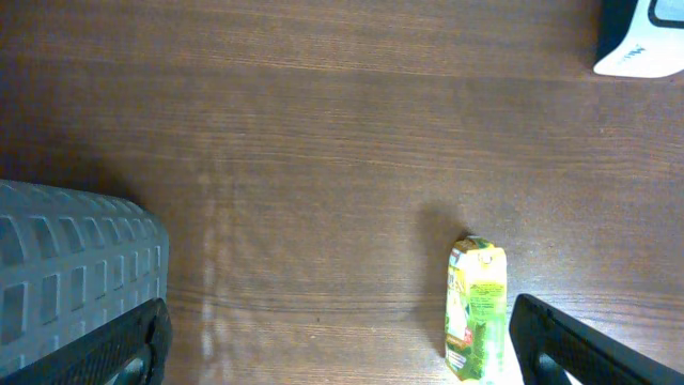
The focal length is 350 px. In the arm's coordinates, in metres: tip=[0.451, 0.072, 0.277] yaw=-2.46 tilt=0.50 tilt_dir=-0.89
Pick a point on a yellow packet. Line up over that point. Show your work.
Yellow packet: at (476, 292)
Going straight down, the gripper lands at: (341, 235)
Error right in the image ~ 0.126 m
Error up in the image ~ -0.047 m
Image right, in the arm's axes = (cos(yaw), sin(yaw)) = (cos(-2.46), sin(-2.46)) = (-0.777, -0.630)
Image up, in the arm's axes = (-sin(yaw), cos(yaw)) = (0.630, -0.777)
Move = error right * image right + error up * image up = 0.126 * (-0.777, -0.630) + (-0.047) * (0.630, -0.777) = (-0.128, -0.043) m
New position = tip + move = (0.451, 0.072) + (-0.128, -0.043) = (0.323, 0.029) m
Length of the move = sqrt((-0.128)**2 + (-0.043)**2) = 0.135 m
Already lined up (within 0.02 m)? 0.135 >= 0.02, so no
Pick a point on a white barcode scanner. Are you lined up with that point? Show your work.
White barcode scanner: at (639, 52)
Going straight down, the gripper lands at: (341, 235)
Error right in the image ~ 0.296 m
Error up in the image ~ 0.189 m
Image right, in the arm's axes = (cos(yaw), sin(yaw)) = (cos(-2.46), sin(-2.46)) = (-0.777, -0.630)
Image up, in the arm's axes = (-sin(yaw), cos(yaw)) = (0.630, -0.777)
Move = error right * image right + error up * image up = 0.296 * (-0.777, -0.630) + 0.189 * (0.630, -0.777) = (-0.111, -0.333) m
New position = tip + move = (0.451, 0.072) + (-0.111, -0.333) = (0.340, -0.261) m
Length of the move = sqrt((-0.111)**2 + (-0.333)**2) = 0.351 m
Lined up (within 0.02 m)? 0.351 >= 0.02, so no
